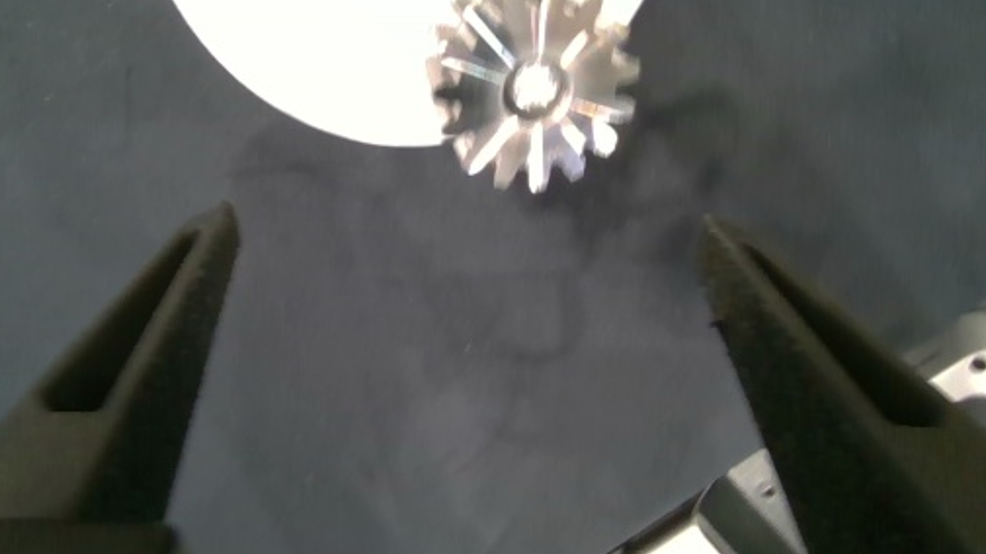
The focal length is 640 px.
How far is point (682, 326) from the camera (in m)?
0.239
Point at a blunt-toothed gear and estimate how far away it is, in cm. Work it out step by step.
Pixel: (528, 67)
Opposite edges: (442, 107), (621, 51)
Size in pixels = √((621 - 442)² + (107 - 51)²) = 188 px
Physical size ≈ 4.6 cm
Depth = focal length × physical size / size in pixels = 640 × 4.6 / 188 = 15.7 cm
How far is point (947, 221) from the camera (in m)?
0.228
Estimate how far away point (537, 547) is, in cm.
28.9
